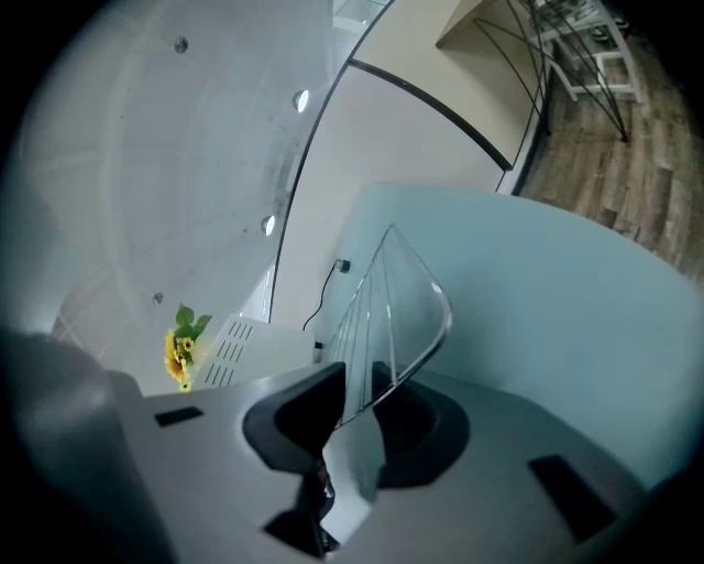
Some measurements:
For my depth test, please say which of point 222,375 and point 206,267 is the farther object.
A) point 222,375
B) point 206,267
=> B)
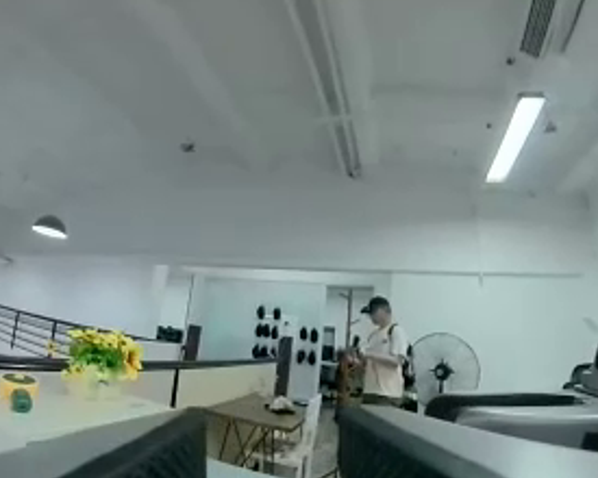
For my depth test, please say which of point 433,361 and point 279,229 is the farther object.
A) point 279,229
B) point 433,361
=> A)
